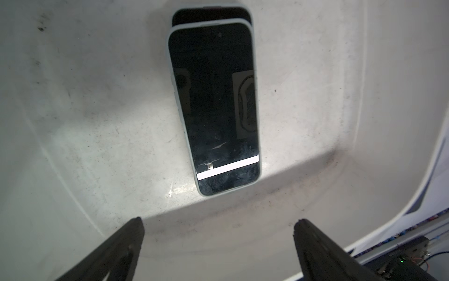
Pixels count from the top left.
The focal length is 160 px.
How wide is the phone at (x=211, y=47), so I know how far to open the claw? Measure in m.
0.076m
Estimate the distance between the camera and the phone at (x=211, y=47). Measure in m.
0.137m
